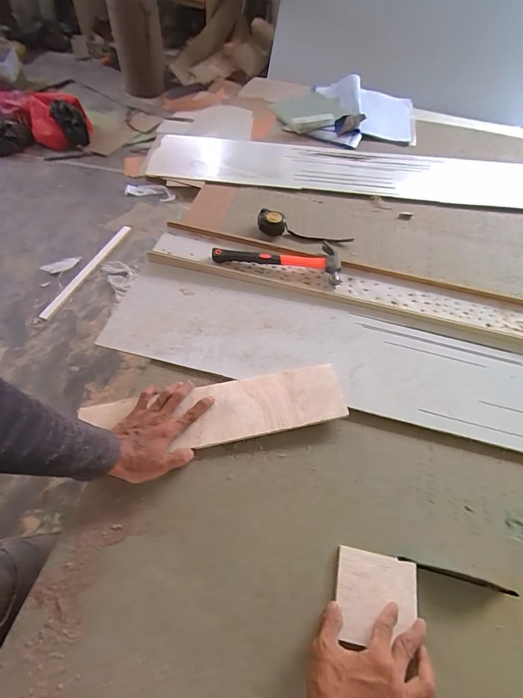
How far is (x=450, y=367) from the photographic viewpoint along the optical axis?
660 mm

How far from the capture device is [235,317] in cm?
71.5

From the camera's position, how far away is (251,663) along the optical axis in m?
0.441

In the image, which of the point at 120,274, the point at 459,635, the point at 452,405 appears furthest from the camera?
the point at 120,274

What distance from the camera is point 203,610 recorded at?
0.467m

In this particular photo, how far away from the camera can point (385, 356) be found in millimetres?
670

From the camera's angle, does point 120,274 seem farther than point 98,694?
Yes

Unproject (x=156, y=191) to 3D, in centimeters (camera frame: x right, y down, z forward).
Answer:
(-59.2, -88.3, 210.7)

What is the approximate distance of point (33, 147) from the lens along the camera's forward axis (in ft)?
7.229

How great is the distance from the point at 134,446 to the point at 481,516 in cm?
50.8

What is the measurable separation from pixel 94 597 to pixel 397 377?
1.761 ft

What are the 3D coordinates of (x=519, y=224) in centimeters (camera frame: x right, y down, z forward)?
(62.1, -29.8, 88.9)

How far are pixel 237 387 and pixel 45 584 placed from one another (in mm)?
356

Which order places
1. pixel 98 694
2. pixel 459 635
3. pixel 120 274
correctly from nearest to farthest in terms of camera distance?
pixel 98 694, pixel 459 635, pixel 120 274

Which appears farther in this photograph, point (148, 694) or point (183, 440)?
point (183, 440)

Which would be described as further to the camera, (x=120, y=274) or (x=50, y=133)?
(x=50, y=133)

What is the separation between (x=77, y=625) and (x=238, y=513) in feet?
0.734

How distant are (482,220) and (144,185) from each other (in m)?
1.808

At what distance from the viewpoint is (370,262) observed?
0.822 m

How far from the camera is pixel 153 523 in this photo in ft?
1.698

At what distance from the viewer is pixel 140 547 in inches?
19.70

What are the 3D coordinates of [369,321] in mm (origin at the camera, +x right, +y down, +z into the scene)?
(207, -52, 712)

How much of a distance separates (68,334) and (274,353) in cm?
125.1
